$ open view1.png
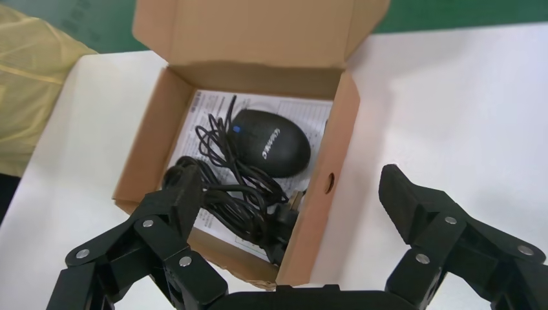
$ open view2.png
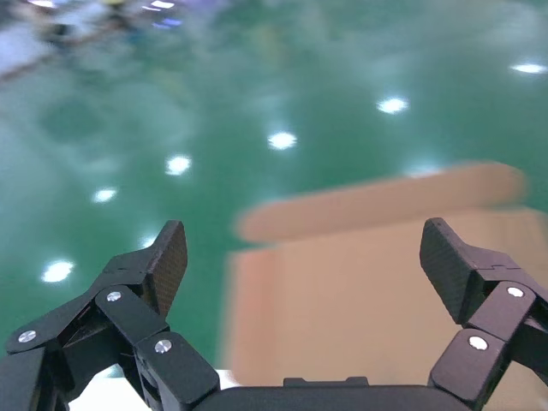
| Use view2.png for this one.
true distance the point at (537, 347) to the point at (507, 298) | 0.6 in |
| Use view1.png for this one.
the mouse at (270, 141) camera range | 10.1 in |
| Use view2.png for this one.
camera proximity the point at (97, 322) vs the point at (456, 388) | the point at (456, 388) |
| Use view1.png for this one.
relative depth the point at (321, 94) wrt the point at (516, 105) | 3.0 in |
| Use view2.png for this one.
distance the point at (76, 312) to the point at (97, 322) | 0.2 in |
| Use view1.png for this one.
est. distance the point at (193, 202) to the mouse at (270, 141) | 5.2 in |
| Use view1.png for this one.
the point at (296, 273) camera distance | 8.6 in |
